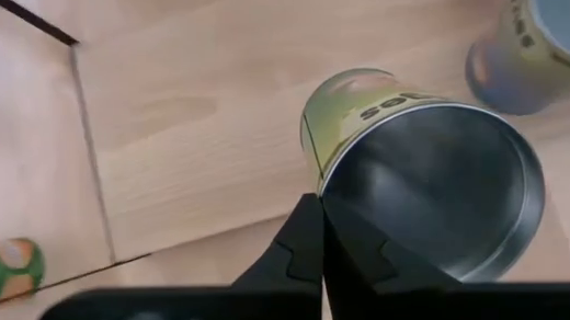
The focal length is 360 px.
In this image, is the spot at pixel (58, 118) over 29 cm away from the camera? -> yes
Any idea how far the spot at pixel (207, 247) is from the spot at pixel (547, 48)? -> 28.3 cm
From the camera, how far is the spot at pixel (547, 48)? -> 16.5 cm
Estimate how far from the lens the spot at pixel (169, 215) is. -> 28.6 cm
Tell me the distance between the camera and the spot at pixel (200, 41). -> 29.9 cm
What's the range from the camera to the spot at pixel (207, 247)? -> 32.5 cm
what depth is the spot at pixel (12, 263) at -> 32.1 cm
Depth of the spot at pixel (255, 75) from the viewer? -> 28.7 cm
